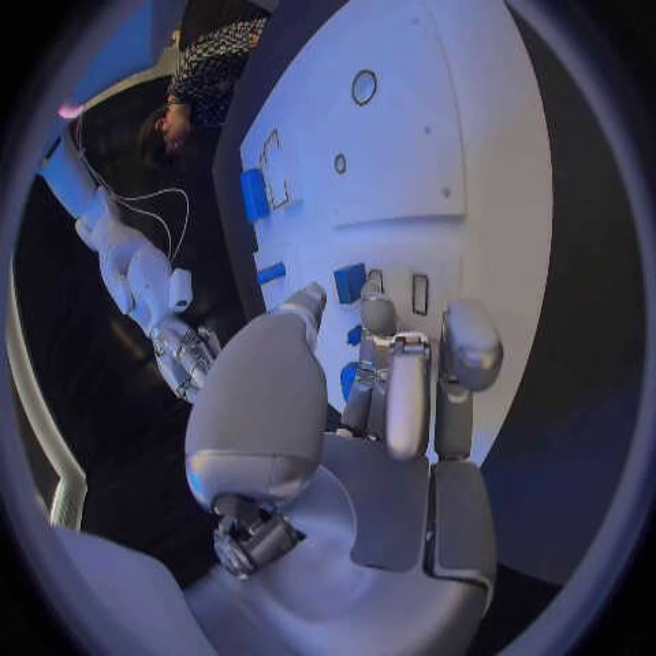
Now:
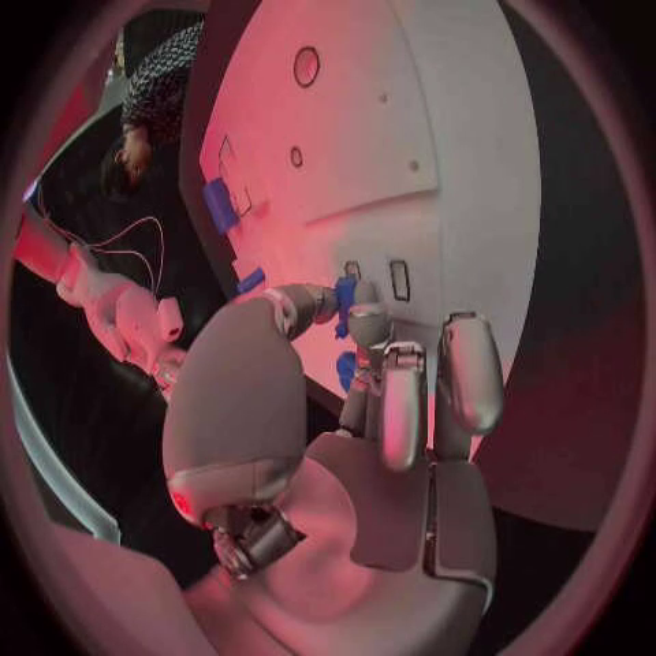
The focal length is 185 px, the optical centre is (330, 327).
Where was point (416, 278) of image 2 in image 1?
[435, 293]
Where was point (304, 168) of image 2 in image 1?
[346, 175]
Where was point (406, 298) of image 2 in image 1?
[423, 312]
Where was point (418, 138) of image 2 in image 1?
[452, 169]
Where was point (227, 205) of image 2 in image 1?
[260, 196]
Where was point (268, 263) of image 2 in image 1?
[291, 259]
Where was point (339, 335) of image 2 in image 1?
[350, 342]
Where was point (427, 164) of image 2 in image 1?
[457, 192]
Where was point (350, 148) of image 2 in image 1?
[392, 166]
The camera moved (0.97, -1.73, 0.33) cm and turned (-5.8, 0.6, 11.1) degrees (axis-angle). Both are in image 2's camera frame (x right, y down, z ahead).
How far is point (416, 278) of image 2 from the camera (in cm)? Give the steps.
Same point in image 1: (435, 293)
Lens distortion: too large to triangulate
Depth by eye ~ 10.4 cm
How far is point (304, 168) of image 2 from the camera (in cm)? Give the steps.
Same point in image 1: (346, 175)
Lens distortion: too large to triangulate
Depth by eye ~ 11.2 cm
